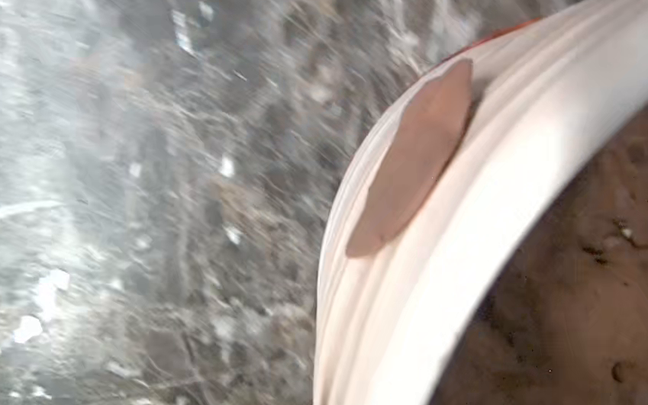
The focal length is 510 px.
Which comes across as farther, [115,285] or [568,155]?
[115,285]

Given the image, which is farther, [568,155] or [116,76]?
[116,76]

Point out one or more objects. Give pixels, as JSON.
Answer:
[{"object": "cream ribbed ceramic pot", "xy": [524, 117]}]

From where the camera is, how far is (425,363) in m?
0.064

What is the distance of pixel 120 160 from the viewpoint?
0.230 meters

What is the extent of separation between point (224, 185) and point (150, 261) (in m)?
0.046

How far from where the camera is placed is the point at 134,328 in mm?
245

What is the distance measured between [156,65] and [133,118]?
2.4cm

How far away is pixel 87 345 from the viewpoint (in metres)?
0.246

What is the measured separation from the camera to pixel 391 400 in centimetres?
6.6

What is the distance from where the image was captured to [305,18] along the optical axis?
0.222m

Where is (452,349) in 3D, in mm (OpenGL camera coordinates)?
(16, -16, -65)

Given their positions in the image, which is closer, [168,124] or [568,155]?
[568,155]

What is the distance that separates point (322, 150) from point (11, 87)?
0.138 meters

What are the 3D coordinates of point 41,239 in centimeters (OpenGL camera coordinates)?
(-12.6, -1.4, -23.5)

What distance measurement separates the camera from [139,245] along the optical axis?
0.238m

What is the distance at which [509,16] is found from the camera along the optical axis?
8.87 inches

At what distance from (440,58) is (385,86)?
2.8cm
